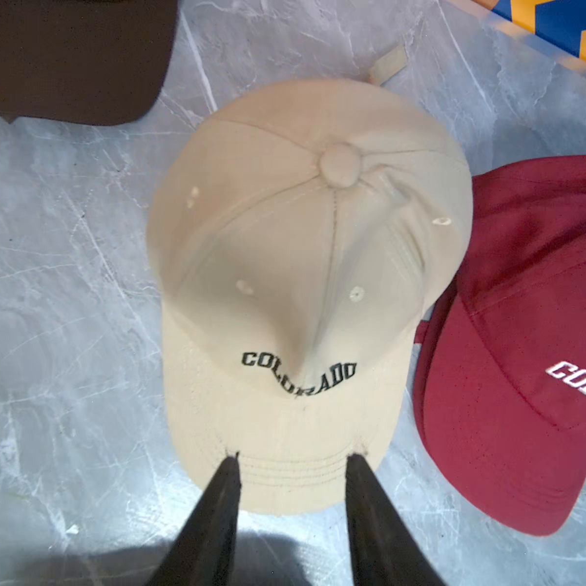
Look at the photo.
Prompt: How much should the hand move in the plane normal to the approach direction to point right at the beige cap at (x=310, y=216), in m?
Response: It's 0.006 m right and 0.053 m up in the gripper's frame.

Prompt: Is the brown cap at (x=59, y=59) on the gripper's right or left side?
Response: Confirmed: left.

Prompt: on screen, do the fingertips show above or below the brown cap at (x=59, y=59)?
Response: In the 2D image, the fingertips are below the brown cap at (x=59, y=59).

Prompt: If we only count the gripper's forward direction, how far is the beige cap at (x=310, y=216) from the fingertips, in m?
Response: It's 0.064 m.

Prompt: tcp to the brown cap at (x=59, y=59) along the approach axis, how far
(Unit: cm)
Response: 20.6 cm from the fingertips.

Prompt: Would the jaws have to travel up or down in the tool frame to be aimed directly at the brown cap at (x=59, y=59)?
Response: In the end effector's frame, pointing straight at the brown cap at (x=59, y=59) requires the gripper to move up.

